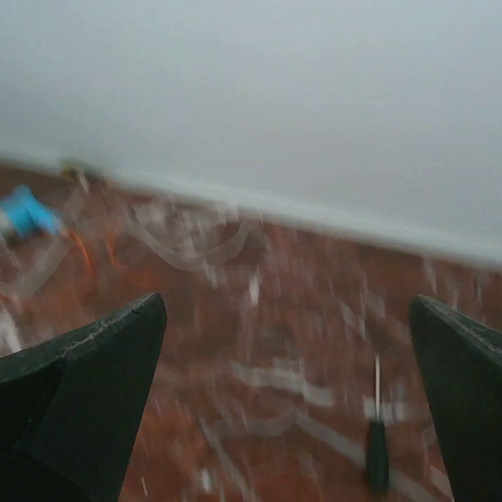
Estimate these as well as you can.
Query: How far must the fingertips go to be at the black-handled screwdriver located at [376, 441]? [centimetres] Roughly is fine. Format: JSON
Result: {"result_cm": 31}
